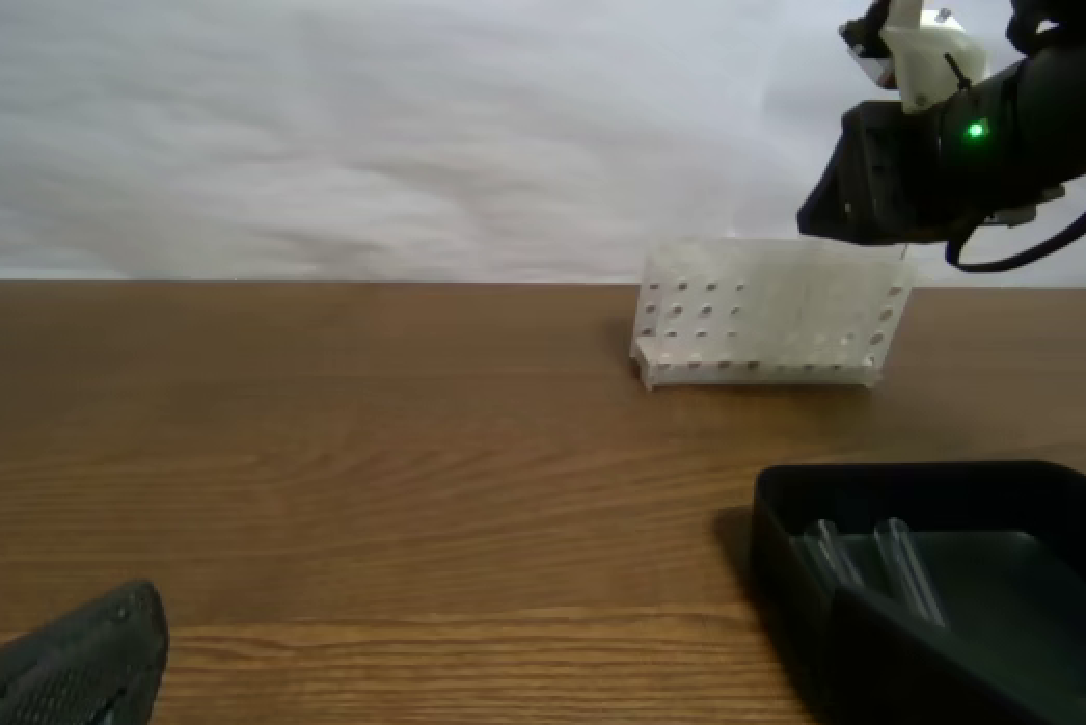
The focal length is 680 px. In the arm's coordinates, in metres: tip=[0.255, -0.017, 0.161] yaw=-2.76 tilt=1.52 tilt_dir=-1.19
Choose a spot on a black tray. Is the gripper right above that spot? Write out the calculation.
Black tray: at (1066, 572)
Spot straight below the gripper: below the image
Error right in the image ≈ 0.293 m
Error up in the image ≈ 0.201 m
Image right, in the arm's axes = (cos(yaw), sin(yaw)) = (cos(-2.76), sin(-2.76)) = (-0.928, -0.372)
Image up, in the arm's axes = (-sin(yaw), cos(yaw)) = (0.372, -0.928)
Move = error right × image right + error up × image up = 0.293 × (-0.928, -0.372) + 0.201 × (0.372, -0.928) = (-0.197, -0.296) m
Goal = tip + move = (0.255, -0.017) + (-0.197, -0.296) = (0.058, -0.313) m
Length of the move = √((-0.197)² + (-0.296)²) = 0.356 m
Lined up (within 0.02 m)? 0.356 ≥ 0.02, so no
